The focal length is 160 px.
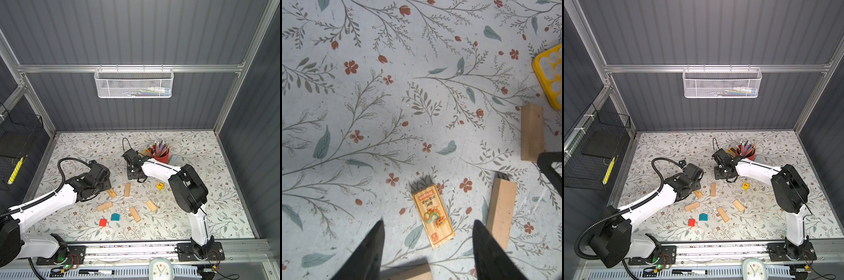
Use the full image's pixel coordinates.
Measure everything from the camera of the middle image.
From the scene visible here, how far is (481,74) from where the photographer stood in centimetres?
22.3

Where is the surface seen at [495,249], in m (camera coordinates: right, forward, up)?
(0.033, 0.069, -0.046)

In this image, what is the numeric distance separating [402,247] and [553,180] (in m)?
0.18

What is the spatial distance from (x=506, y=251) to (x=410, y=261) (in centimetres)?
12.3

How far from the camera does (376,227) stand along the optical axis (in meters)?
0.09

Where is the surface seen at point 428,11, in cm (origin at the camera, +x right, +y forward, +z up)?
(1.0, 22.1, 16.9)

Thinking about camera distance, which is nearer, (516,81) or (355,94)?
(355,94)

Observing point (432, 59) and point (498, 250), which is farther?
point (432, 59)

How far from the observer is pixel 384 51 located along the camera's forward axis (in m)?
0.20

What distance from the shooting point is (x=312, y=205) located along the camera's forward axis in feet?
0.56

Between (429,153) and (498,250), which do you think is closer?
(498,250)

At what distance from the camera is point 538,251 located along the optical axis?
205mm

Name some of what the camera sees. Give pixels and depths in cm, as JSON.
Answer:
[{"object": "printed plank", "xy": [433, 216], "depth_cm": 17.6}, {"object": "plain plank", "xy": [500, 213], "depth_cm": 18.8}]

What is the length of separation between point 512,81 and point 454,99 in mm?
98

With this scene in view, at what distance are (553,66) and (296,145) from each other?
1.182ft

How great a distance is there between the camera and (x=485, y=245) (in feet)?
0.24

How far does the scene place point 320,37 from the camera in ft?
0.63

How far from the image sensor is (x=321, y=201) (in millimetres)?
173
